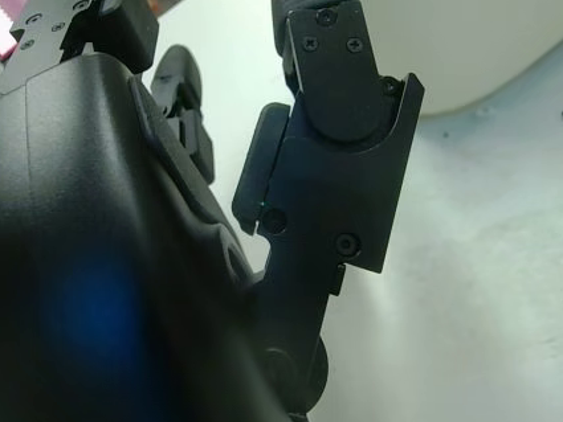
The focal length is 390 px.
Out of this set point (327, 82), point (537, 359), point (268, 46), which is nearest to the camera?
point (327, 82)

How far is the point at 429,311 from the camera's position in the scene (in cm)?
14.2

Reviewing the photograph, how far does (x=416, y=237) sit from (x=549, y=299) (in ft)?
0.148

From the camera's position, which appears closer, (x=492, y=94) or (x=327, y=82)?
(x=327, y=82)

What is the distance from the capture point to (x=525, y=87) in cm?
16.6

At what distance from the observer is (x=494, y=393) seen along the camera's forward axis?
0.121m

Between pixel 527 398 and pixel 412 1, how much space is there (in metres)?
0.130

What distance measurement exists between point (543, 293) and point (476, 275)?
0.019 metres

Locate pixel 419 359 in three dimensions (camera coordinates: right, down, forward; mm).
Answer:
(44, 47, 137)

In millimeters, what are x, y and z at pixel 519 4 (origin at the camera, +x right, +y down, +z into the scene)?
(91, -79, 147)

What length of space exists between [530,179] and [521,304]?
0.046 m

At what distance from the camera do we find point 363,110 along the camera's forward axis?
0.248 ft

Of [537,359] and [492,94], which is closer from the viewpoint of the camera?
[537,359]

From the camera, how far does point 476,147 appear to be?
164mm

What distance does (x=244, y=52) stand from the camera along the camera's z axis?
0.364 metres

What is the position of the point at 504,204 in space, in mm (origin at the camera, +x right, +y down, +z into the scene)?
(79, -3, 146)

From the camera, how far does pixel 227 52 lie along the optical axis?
38.9cm

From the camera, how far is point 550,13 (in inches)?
5.99

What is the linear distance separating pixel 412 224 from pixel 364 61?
100mm

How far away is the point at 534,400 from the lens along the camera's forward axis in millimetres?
116

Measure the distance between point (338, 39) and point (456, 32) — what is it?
0.323ft

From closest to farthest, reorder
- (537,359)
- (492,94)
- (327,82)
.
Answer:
(327,82)
(537,359)
(492,94)

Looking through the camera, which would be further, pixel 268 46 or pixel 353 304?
pixel 268 46
